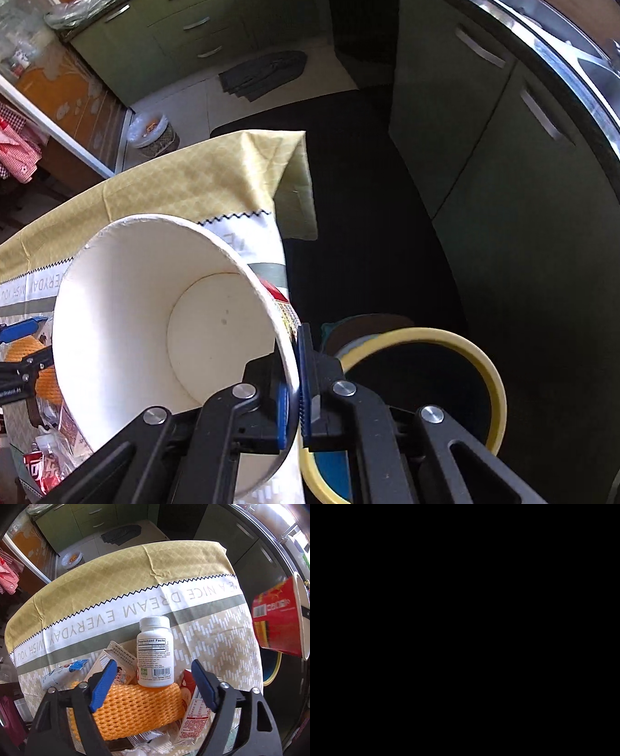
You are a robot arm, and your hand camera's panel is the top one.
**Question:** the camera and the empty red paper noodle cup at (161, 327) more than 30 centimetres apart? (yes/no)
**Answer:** no

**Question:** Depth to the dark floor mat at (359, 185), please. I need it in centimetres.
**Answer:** 100.7 centimetres

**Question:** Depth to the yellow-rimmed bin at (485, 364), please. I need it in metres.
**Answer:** 0.236 metres

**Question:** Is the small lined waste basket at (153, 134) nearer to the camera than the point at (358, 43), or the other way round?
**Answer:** the point at (358, 43)

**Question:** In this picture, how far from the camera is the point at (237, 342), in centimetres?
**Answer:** 15.7 centimetres

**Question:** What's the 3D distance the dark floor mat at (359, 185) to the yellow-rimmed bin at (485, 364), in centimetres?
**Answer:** 84.9 centimetres

